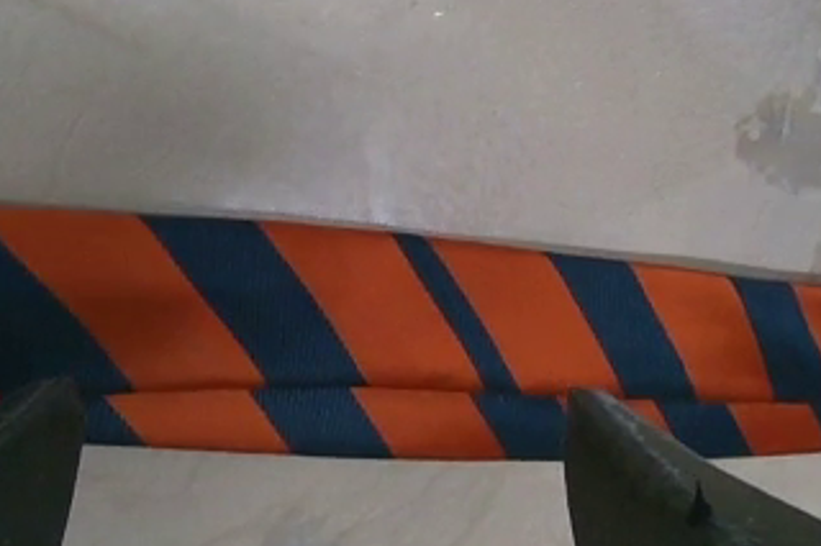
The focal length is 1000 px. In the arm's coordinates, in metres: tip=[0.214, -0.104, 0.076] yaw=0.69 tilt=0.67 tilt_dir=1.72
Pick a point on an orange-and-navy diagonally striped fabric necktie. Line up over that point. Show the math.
Orange-and-navy diagonally striped fabric necktie: at (234, 334)
Going straight down, the gripper lands at: (216, 285)
Error right in the image ~ 0.003 m
Error up in the image ~ -0.010 m
Image right, in the arm's axes = (cos(yaw), sin(yaw)) = (cos(0.69), sin(0.69)) = (0.771, 0.637)
Image up, in the arm's axes = (-sin(yaw), cos(yaw)) = (-0.637, 0.771)
Move = error right * image right + error up * image up = 0.003 * (0.771, 0.637) + (-0.010) * (-0.637, 0.771) = (0.009, -0.006) m
Target = tip + move = (0.214, -0.104) + (0.009, -0.006) = (0.223, -0.110) m
Length of the move = sqrt(0.009**2 + (-0.006)**2) = 0.011 m
Lined up already (within 0.02 m)? 0.011 < 0.02, so yes
